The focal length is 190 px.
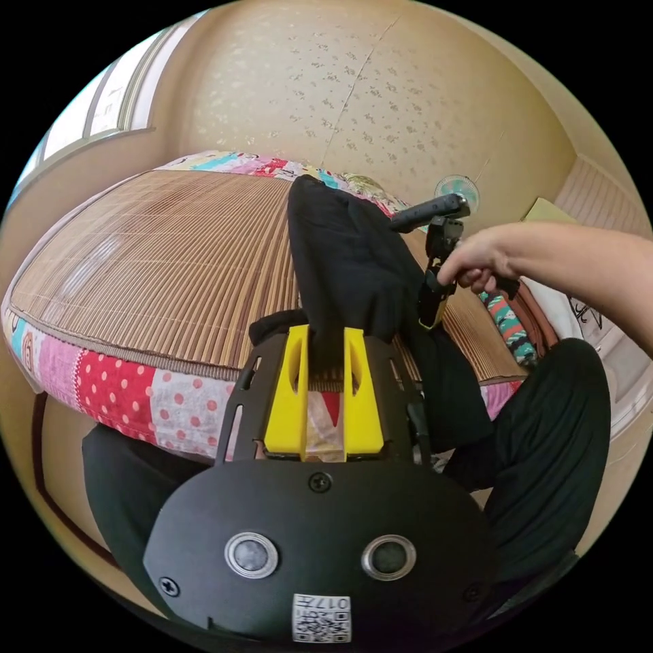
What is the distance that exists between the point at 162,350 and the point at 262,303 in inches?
4.84

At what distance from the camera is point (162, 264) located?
0.202m

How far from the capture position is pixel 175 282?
0.628ft

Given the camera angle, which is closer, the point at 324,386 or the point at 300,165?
the point at 324,386

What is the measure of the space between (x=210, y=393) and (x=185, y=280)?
0.155 m

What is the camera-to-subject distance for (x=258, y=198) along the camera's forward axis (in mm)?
444

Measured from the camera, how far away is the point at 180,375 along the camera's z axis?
5.41 inches

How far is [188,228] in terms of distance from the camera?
272mm

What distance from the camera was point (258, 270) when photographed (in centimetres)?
25.4

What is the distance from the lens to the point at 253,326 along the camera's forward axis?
190mm

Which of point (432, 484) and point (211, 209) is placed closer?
point (432, 484)

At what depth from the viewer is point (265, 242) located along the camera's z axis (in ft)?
1.002

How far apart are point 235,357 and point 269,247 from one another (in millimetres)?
214

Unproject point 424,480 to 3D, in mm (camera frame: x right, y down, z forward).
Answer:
(29, 45, 44)

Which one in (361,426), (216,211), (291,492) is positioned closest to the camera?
(291,492)

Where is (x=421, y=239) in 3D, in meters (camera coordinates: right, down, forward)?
(0.404, -0.413, 0.729)

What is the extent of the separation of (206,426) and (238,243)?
10.99 inches

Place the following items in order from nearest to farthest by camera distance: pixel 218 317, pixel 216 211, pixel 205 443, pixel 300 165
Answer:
pixel 205 443 < pixel 218 317 < pixel 216 211 < pixel 300 165

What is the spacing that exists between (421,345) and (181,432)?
302 mm

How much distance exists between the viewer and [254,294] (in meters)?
0.224

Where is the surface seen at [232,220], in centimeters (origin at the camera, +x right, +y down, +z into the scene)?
(-20.0, -23.4, 32.8)

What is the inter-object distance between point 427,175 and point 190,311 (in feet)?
6.154
